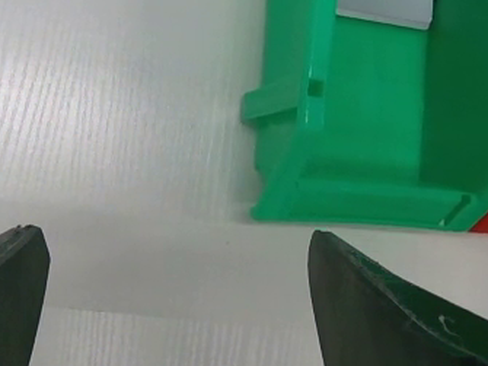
- Which side of the frame should the green bin at column 388, row 124 be slid toward to align with the gripper?
[A] right [B] left
- B
- Assess: does a 6.8 centimetres forward motion of the gripper leave the fingertips short of the green bin at column 388, row 124?
[A] Yes [B] No
- A
